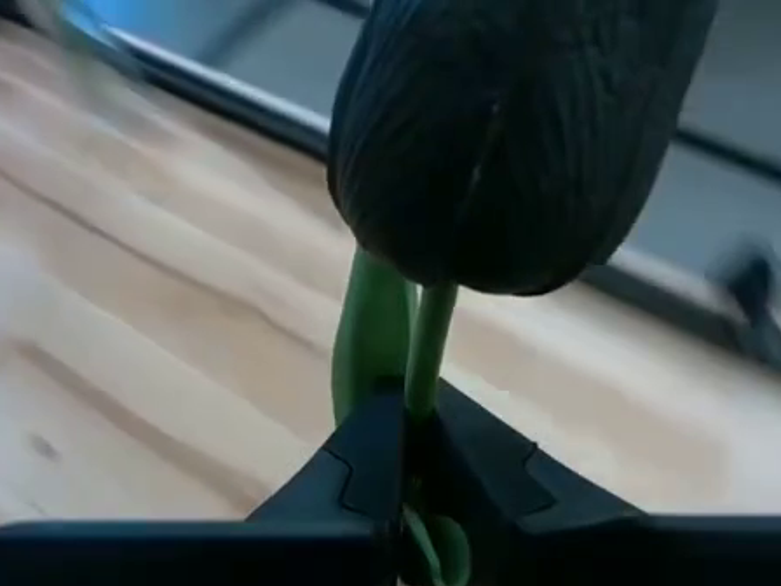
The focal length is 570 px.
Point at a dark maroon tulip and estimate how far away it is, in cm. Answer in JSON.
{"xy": [508, 142], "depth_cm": 7.4}
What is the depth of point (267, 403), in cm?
36.4
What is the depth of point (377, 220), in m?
0.08
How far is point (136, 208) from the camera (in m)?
0.44
